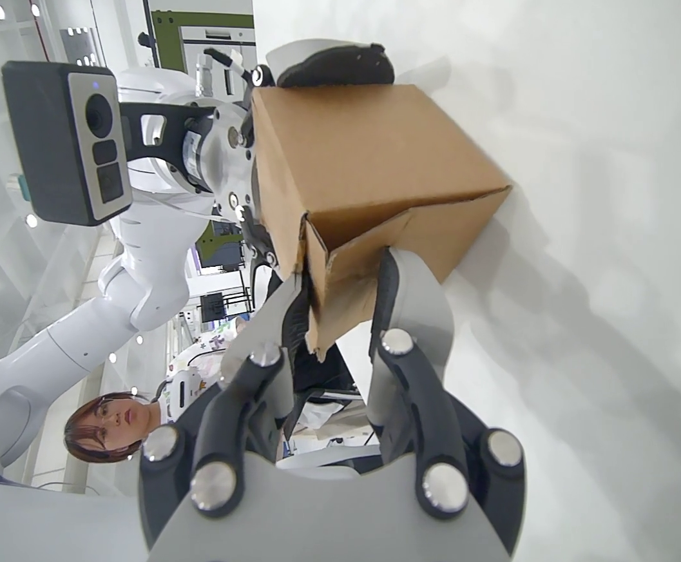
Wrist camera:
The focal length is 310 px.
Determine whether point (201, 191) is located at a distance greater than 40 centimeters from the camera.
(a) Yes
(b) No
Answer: b
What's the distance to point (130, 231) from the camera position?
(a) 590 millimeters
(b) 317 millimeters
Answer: b
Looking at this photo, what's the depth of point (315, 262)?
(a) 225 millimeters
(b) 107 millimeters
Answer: b
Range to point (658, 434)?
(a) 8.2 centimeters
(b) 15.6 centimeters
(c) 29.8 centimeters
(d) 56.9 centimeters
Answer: a
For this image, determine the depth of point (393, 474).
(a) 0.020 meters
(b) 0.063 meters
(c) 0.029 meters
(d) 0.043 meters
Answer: b
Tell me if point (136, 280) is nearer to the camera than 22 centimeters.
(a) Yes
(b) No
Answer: b
